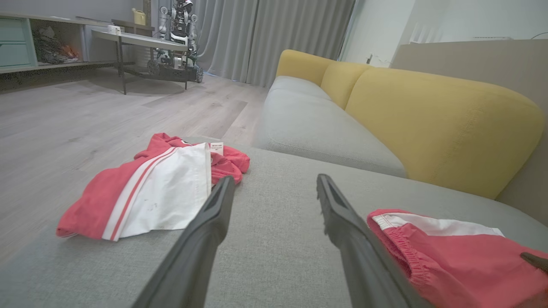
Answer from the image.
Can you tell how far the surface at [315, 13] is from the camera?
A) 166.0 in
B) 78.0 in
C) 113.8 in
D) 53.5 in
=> C)
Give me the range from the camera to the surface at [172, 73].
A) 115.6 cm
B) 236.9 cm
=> B)
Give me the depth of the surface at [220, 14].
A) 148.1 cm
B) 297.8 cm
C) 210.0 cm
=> B)
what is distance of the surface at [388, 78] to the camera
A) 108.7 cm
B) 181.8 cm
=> A)
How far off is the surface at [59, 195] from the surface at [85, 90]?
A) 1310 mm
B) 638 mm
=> A)
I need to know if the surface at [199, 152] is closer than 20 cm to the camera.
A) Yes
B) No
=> B)
